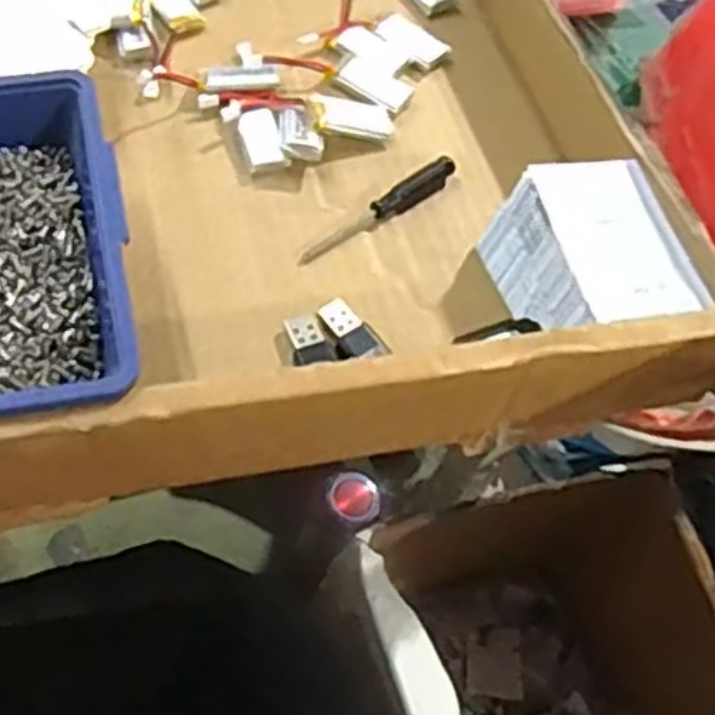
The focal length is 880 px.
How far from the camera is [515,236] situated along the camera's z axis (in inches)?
14.85

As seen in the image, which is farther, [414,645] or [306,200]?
[414,645]

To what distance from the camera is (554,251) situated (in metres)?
0.361

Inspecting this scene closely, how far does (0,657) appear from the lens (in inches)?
24.77

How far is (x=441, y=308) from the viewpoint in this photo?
0.384 meters

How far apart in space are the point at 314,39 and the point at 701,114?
0.184 meters

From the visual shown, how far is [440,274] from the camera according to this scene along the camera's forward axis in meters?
0.393

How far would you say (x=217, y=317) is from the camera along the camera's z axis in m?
0.364

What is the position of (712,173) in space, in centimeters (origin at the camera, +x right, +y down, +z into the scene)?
(14.9, -8.1, 39.4)

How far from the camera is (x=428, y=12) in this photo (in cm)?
46.7

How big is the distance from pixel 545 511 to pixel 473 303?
2.241ft

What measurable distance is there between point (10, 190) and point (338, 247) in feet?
0.474

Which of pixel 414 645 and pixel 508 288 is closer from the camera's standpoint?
pixel 508 288

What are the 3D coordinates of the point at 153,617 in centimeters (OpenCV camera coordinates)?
(-14.3, 17.6, 62.6)

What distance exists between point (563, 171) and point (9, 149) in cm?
22.6

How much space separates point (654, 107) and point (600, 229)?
11.6 cm

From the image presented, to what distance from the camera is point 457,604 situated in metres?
0.995

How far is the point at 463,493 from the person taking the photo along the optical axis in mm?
769

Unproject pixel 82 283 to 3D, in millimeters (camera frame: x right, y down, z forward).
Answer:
(-100, -27, 310)

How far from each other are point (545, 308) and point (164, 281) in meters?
0.155
